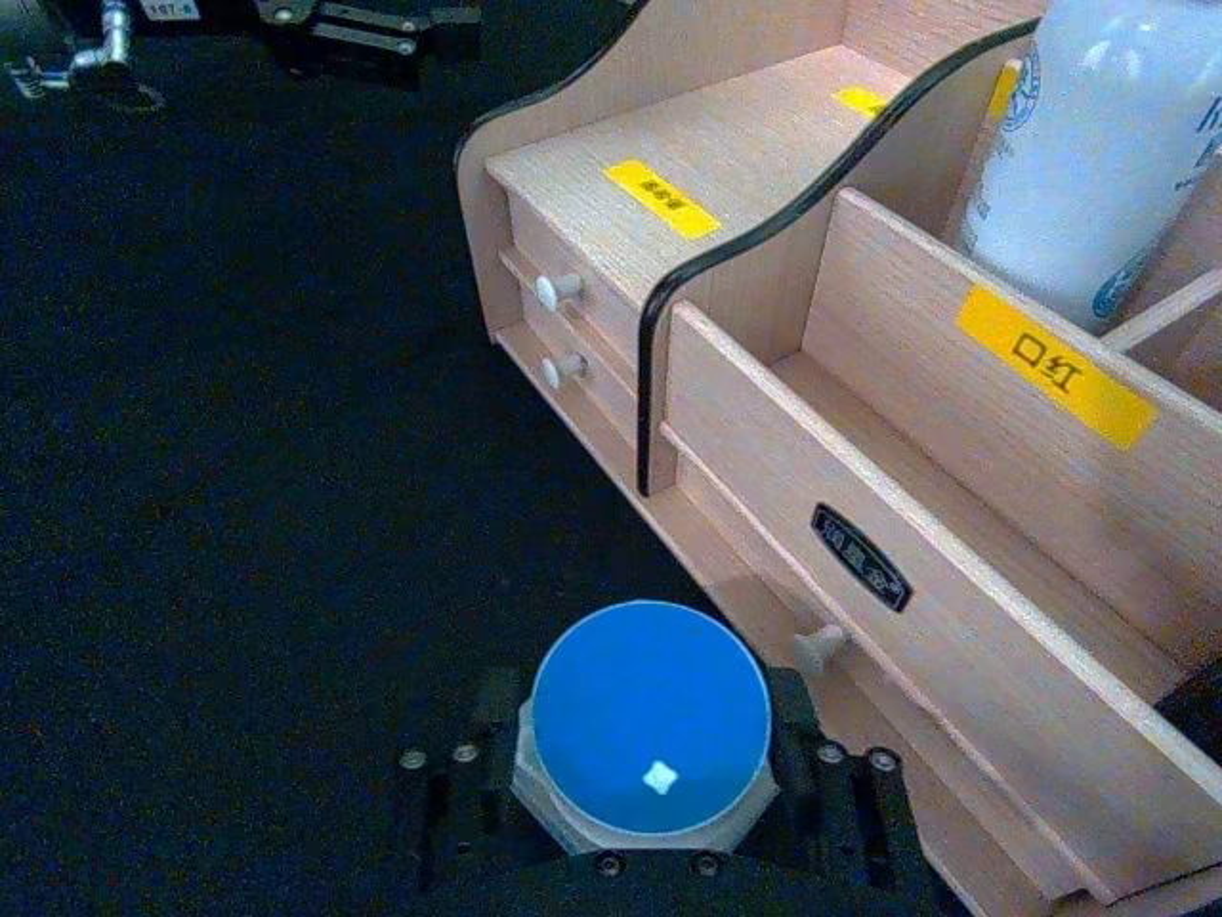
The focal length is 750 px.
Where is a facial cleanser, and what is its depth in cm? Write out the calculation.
Location: (1108, 151)
Endpoints: (1006, 107), (1196, 181)
Apparent size = √((1196 − 1006)² + (181 − 107)²) = 204 px
Real size ≈ 4.2 cm
Depth = focal length × real size / apparent size = 750 × 4.2 / 204 = 15.4 cm
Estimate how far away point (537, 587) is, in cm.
24.9
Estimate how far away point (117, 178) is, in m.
0.413
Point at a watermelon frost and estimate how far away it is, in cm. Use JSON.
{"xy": [652, 723], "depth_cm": 15.3}
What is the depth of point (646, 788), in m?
0.147
